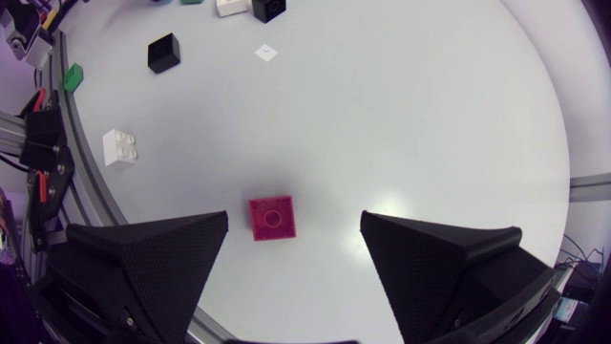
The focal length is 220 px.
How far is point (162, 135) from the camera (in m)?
0.182
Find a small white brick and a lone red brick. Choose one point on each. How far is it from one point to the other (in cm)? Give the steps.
Small white brick: at (120, 149), depth ≈ 15.2 cm
Lone red brick: at (272, 217), depth ≈ 16.2 cm
Gap in the image plane ≈ 15.4 cm
Depth gap = 16.2 − 15.2 = 1.0 cm
Distance = √(gap in the image plane² + depth gap²) = √(15.4² + 1.0²) = 15.4 cm
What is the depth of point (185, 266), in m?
0.063
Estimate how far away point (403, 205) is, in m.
0.182
